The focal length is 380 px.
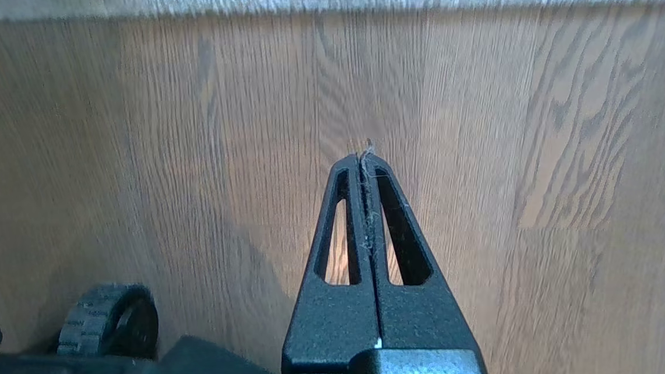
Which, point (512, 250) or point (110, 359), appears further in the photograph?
point (512, 250)

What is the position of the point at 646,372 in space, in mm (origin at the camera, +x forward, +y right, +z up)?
(555, 460, -272)

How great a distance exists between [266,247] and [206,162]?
0.467ft

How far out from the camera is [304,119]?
46.9cm

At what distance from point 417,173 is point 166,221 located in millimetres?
351

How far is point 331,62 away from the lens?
0.445 meters

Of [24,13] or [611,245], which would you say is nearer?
[24,13]

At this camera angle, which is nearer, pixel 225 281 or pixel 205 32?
pixel 205 32

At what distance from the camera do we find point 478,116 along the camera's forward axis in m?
0.452

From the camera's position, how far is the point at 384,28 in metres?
0.430

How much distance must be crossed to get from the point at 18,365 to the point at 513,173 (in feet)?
1.932

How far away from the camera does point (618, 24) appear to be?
0.414 m

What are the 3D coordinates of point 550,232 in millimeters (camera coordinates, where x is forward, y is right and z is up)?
(490, 285, -59)

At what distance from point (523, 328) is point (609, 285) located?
0.129 m

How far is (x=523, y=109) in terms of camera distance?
1.465 ft

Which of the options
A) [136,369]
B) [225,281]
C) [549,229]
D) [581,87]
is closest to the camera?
[136,369]

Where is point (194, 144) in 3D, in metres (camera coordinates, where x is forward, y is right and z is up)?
(0.489, -0.181, 0.055)

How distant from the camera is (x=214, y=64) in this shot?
1.492 feet

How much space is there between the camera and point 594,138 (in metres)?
0.453

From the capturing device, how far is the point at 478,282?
51.8 centimetres

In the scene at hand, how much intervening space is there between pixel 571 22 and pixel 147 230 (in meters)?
0.597

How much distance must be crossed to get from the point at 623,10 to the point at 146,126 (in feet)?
1.897

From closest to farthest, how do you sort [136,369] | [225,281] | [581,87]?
[136,369]
[581,87]
[225,281]
